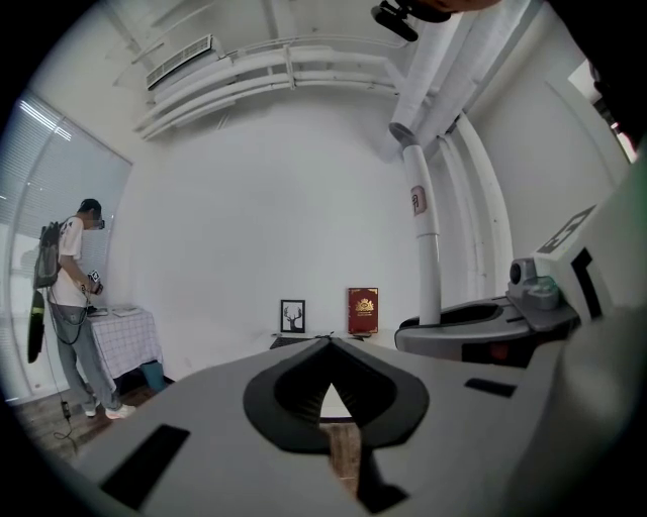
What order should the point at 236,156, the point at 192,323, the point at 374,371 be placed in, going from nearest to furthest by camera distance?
1. the point at 374,371
2. the point at 192,323
3. the point at 236,156

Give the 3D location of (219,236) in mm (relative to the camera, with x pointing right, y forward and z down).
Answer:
(-766, 964, -166)

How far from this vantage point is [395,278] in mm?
912

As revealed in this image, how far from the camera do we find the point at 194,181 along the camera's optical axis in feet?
3.43

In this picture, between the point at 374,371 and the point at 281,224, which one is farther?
the point at 281,224

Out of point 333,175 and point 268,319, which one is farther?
point 333,175

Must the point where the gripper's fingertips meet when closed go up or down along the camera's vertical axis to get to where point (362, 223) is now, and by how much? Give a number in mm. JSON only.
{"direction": "up", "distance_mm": 288}

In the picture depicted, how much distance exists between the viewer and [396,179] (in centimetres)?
100.3

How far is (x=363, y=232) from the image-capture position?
951 millimetres

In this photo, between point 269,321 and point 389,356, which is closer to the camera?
point 389,356

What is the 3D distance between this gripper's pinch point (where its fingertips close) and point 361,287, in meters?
0.83

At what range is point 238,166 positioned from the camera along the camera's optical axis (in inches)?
41.09

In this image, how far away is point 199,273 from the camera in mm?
932

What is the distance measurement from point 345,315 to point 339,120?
1.61 metres

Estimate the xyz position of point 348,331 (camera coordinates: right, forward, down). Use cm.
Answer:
(13.4, 86.2, 43.5)

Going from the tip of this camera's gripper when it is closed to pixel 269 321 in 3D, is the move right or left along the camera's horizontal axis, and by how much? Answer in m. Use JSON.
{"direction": "left", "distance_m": 0.364}

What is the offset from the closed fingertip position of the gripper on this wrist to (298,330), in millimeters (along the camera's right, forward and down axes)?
(-174, 757, 378)

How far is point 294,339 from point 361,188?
103.5 cm

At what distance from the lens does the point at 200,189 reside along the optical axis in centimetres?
102.8

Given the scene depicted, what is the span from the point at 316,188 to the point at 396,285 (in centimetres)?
83.7

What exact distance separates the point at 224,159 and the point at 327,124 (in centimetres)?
95.4

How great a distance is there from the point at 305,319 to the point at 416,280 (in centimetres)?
74.8

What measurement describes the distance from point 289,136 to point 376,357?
152.3 cm

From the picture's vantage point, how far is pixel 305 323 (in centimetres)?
88.6

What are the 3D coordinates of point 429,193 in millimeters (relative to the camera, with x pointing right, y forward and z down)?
(96, 120, -62)

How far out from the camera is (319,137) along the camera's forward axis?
105.8 cm

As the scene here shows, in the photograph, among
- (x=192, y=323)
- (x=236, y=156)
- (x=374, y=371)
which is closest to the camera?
(x=374, y=371)
